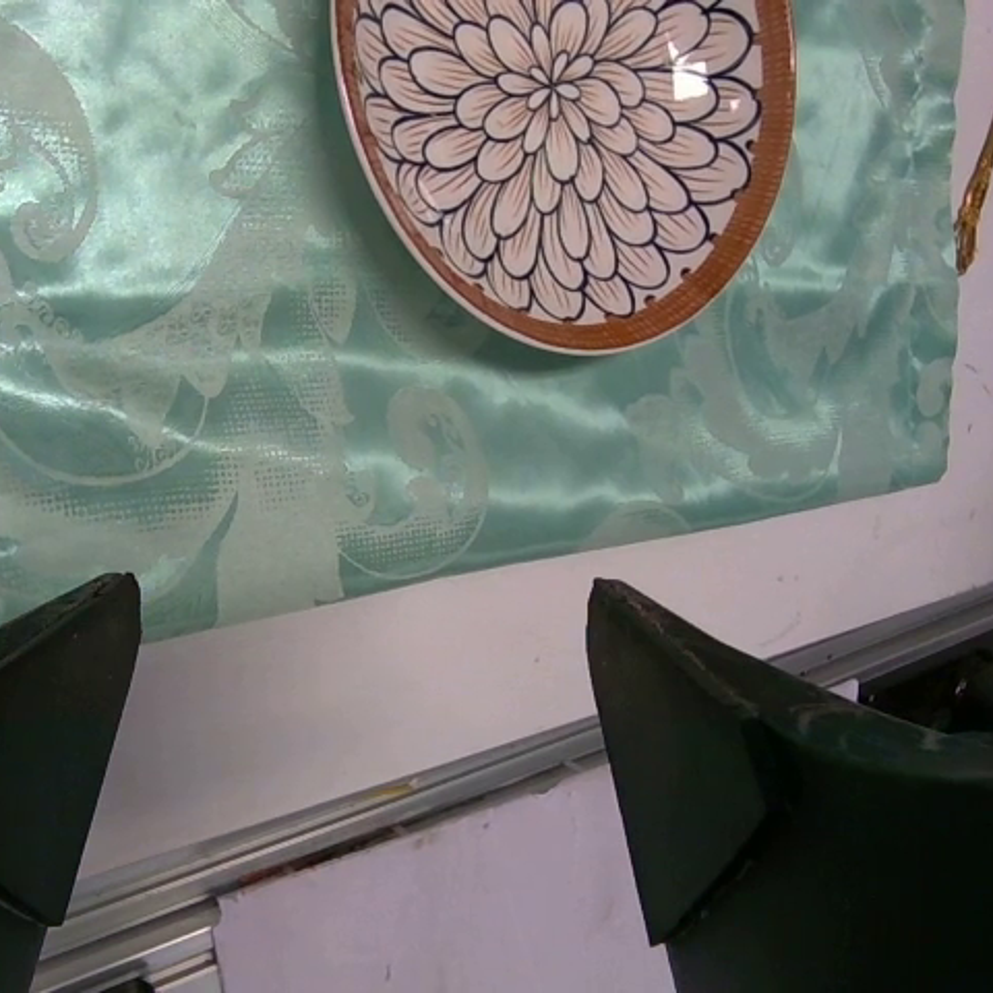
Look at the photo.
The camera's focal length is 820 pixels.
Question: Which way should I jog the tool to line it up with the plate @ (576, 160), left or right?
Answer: Confirmed: right.

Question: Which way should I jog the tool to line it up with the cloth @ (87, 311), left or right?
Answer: Confirmed: left.

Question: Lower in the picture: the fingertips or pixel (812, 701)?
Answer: Pixel (812, 701) is lower in the picture.

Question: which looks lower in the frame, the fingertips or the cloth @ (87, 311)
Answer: In the frame, the fingertips appear lower than the cloth @ (87, 311).

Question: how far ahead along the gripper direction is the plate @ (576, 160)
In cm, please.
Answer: 23.0 cm forward.

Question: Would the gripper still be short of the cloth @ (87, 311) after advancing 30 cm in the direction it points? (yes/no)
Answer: no

